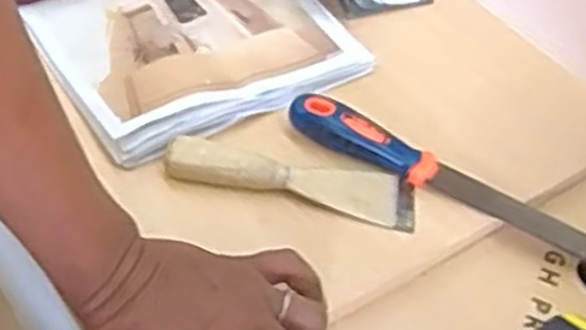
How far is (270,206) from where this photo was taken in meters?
0.564

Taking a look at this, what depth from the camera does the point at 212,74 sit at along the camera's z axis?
2.026ft

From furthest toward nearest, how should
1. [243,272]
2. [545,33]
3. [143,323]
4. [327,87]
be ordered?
1. [545,33]
2. [327,87]
3. [243,272]
4. [143,323]

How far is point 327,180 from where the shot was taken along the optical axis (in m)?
0.577

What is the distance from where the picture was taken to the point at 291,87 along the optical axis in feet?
2.046

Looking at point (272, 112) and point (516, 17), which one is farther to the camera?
point (516, 17)

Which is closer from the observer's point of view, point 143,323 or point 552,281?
point 143,323

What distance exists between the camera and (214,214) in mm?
560

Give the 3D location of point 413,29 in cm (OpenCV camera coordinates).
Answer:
(9.6, -10.8, 70.6)

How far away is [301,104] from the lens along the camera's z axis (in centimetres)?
59.8

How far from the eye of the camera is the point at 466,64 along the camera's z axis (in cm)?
68.4

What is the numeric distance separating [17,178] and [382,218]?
0.251 meters

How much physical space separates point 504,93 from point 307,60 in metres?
0.151

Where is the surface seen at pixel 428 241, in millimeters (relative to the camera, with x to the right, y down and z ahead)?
(86, 49, 561)

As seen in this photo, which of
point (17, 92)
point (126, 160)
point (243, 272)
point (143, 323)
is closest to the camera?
point (17, 92)

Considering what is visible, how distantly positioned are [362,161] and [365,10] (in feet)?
0.541

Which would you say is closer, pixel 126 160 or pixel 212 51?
pixel 126 160

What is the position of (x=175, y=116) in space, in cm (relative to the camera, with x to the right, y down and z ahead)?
(-8.0, -3.3, 57.9)

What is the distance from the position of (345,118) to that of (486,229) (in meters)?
0.118

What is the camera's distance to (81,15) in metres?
0.660

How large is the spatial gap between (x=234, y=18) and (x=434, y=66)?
0.159m

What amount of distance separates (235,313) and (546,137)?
0.960 feet

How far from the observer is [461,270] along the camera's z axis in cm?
57.3
